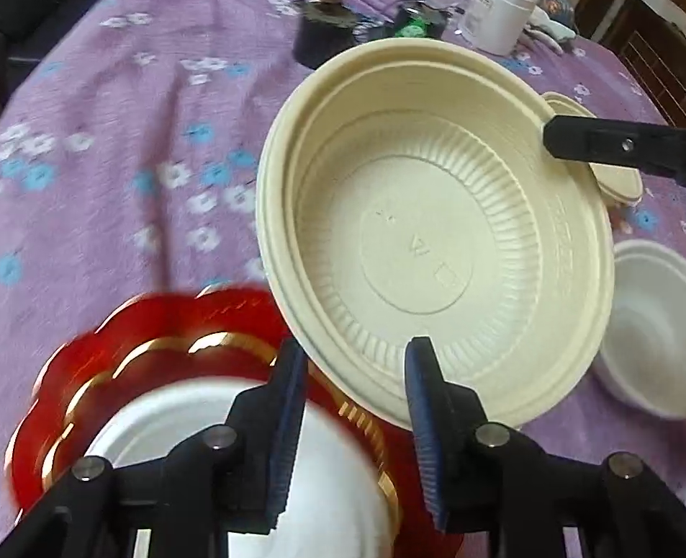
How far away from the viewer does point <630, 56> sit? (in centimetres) 114.6 centimeters
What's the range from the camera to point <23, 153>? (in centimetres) 25.2 centimeters
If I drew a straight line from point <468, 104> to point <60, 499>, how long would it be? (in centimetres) 19.8 centimeters
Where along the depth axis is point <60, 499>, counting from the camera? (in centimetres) 6.3 centimeters
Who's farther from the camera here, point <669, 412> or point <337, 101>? Point <669, 412>
